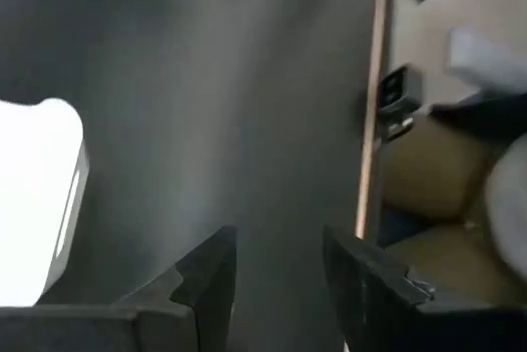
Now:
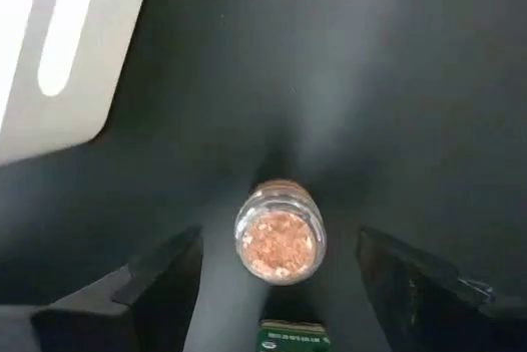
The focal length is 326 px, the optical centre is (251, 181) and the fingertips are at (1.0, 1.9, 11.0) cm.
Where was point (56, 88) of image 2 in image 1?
[59, 253]
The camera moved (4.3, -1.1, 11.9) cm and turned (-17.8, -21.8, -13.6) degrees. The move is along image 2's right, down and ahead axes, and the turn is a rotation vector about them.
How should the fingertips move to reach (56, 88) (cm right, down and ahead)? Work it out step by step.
Same point in image 1: (59, 253)
Lens distortion: small
Without the rotation = (59, 253) rotated by (17.8, 21.8, 13.6) degrees = (203, 120)
Parallax in x = 203 - 56 = 147 px
Pixels from centre = 203 - 251 = -48 px
Depth = (focal length × move right - pixels from centre × move ahead) / parallax = (326 × 4.3 - (-48) × 11.9) / 147 = (1401.8 - (-571.2)) / 147 = 1973 / 147 = 13.4 cm
Right of the camera = (x - centre x) × depth / focal length = (56 - 251) × 13.4 / 326 = -8.0 cm
Down from the camera = (y - centre y) × depth / focal length = (88 - 181) × 13.4 / 326 = -3.8 cm
Offset = (right, down, depth) - fingertips = (-8.0, -3.8, 13.4) - (1.0, 1.9, 11.0) = (-9.0, -5.7, 2.4) cm
Between the fingers? no
